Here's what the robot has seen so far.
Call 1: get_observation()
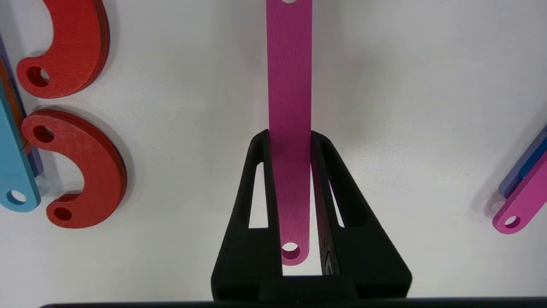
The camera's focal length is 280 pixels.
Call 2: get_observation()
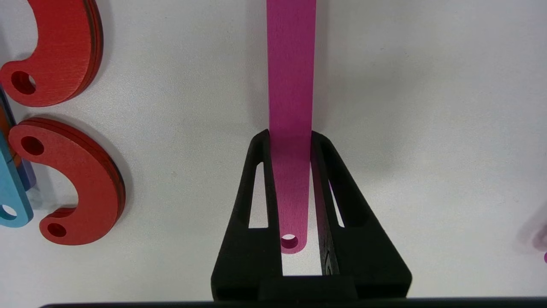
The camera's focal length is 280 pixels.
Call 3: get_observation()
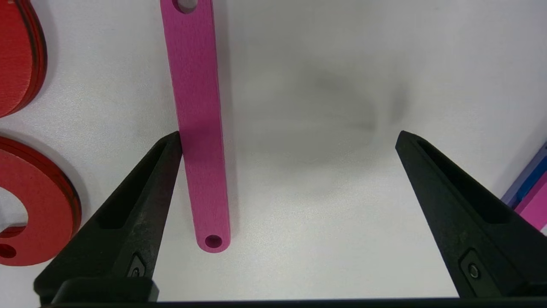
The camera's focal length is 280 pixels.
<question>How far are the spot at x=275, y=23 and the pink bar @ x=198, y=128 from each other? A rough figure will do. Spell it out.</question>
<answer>five centimetres</answer>
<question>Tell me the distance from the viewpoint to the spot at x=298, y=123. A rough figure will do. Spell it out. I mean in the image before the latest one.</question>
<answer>eleven centimetres</answer>
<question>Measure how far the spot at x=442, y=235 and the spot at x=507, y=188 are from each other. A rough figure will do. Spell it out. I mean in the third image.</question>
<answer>ten centimetres</answer>
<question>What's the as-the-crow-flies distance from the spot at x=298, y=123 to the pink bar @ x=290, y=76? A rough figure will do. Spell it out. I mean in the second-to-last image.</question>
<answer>two centimetres</answer>
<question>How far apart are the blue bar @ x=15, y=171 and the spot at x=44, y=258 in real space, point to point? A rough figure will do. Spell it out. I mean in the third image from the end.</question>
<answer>seven centimetres</answer>
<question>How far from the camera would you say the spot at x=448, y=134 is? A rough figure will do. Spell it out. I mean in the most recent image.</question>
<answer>fourteen centimetres</answer>
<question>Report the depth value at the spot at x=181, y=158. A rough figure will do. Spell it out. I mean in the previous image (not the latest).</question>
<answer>fourteen centimetres</answer>
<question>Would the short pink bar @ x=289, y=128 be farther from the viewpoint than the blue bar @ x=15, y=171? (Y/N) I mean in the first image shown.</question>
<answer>N</answer>
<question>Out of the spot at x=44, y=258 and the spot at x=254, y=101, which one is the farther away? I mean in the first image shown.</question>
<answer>the spot at x=44, y=258</answer>
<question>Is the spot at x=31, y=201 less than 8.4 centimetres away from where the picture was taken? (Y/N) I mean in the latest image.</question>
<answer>N</answer>
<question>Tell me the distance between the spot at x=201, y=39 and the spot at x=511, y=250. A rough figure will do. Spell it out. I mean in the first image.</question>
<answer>twenty-four centimetres</answer>
